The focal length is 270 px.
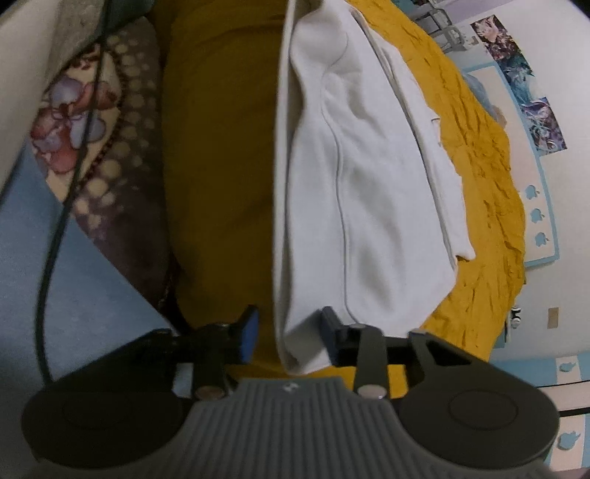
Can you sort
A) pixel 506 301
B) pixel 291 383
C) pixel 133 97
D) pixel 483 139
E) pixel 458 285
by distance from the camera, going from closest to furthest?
pixel 291 383
pixel 133 97
pixel 458 285
pixel 506 301
pixel 483 139

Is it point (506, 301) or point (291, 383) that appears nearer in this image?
point (291, 383)

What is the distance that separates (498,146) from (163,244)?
1.763 m

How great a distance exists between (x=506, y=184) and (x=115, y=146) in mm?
1728

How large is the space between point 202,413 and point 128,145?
0.779 ft

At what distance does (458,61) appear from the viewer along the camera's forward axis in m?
1.515

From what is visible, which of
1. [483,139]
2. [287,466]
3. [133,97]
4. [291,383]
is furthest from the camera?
[483,139]

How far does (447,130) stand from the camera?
0.692m

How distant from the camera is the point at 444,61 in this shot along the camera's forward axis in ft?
3.303

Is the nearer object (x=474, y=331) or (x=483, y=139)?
(x=474, y=331)

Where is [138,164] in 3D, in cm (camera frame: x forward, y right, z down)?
(21.1, -13.4, -7.7)

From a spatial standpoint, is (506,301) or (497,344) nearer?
(506,301)

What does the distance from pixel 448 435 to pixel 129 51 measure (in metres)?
0.363

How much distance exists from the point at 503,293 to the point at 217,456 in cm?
133.1

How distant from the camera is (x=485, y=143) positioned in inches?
46.64

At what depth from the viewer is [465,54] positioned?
57.33 inches

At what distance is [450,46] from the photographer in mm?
1422

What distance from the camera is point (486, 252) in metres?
0.714

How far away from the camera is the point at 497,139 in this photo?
1199 mm

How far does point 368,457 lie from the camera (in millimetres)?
38

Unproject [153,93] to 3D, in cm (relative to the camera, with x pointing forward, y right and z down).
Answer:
(22.2, -13.8, -16.0)

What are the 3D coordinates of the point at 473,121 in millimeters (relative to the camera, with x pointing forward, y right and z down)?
(1148, 1011, -711)

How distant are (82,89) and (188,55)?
11.0 centimetres
